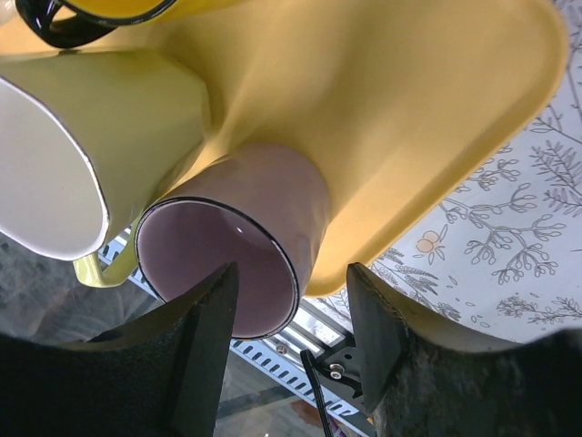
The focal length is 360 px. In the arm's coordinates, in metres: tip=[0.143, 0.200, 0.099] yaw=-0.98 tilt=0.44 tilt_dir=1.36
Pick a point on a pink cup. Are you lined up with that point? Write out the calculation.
Pink cup: pixel (255, 209)
Going straight down, the gripper lands at: (299, 253)
Gap right in the image ≈ -0.020 m
Gap up in the image ≈ 0.017 m
Image right, in the arm's axes = (cos(yaw), sin(yaw)) = (cos(-0.98), sin(-0.98)) = (0.557, -0.830)
Image up, in the arm's axes = (-sin(yaw), cos(yaw)) = (0.830, 0.557)
Move = gap right * image right + gap up * image up = -0.020 * (0.557, -0.830) + 0.017 * (0.830, 0.557) = (0.003, 0.026) m
Goal = tip + move = (0.143, 0.200) + (0.003, 0.026) = (0.146, 0.226) m
Distance to move = sqrt(0.003^2 + 0.026^2) = 0.026 m
Lined up (within 0.02 m)? 0.026 >= 0.02, so no
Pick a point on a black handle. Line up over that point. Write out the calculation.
Black handle: pixel (71, 32)
Going straight down, the gripper lands at: (299, 253)
Gap right in the image ≈ -0.101 m
Gap up in the image ≈ 0.085 m
Image right, in the arm's axes = (cos(yaw), sin(yaw)) = (cos(-0.98), sin(-0.98)) = (0.557, -0.830)
Image up, in the arm's axes = (-sin(yaw), cos(yaw)) = (0.830, 0.557)
Move = gap right * image right + gap up * image up = -0.101 * (0.557, -0.830) + 0.085 * (0.830, 0.557) = (0.014, 0.131) m
Goal = tip + move = (0.143, 0.200) + (0.014, 0.131) = (0.157, 0.331) m
Distance to move = sqrt(0.014^2 + 0.131^2) = 0.132 m
Lined up to begin with (within 0.02 m)? 0.132 >= 0.02, so no
